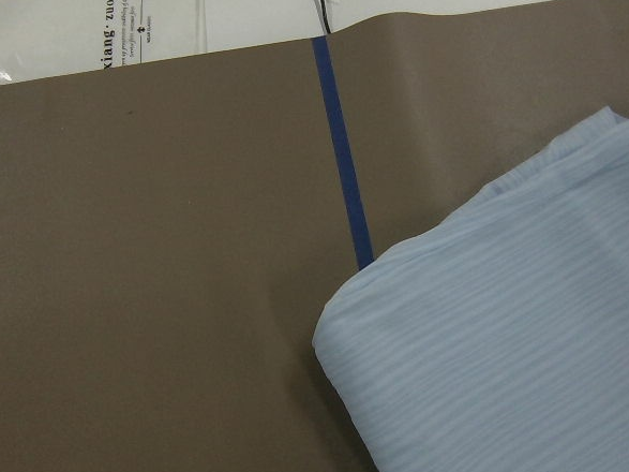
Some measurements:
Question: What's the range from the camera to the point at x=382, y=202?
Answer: 30.8 centimetres.

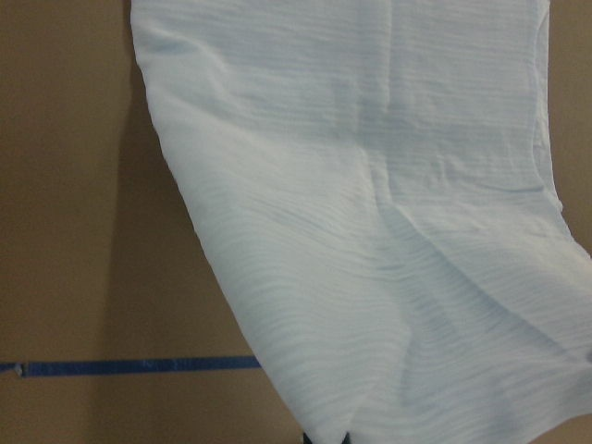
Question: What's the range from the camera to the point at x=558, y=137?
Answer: 42.5 centimetres.

